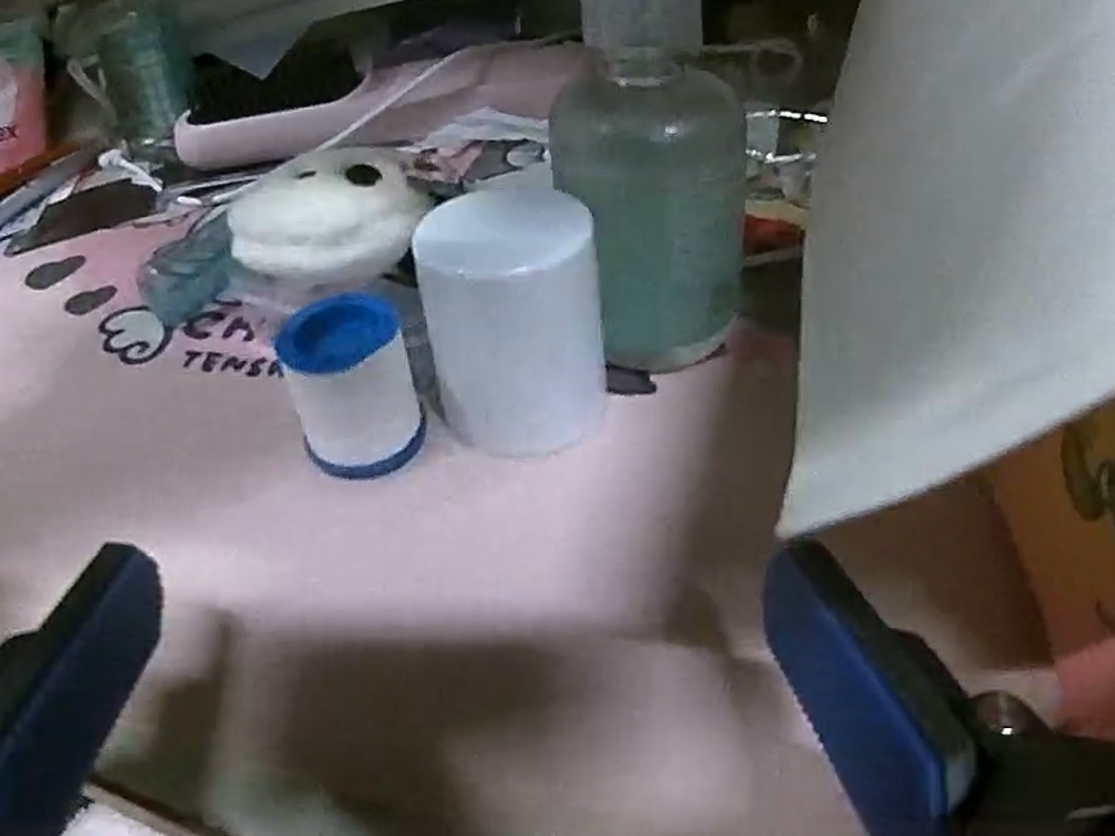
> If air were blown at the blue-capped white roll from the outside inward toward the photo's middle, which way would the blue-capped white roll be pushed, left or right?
Right.
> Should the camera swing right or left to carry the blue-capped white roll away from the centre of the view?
Right.
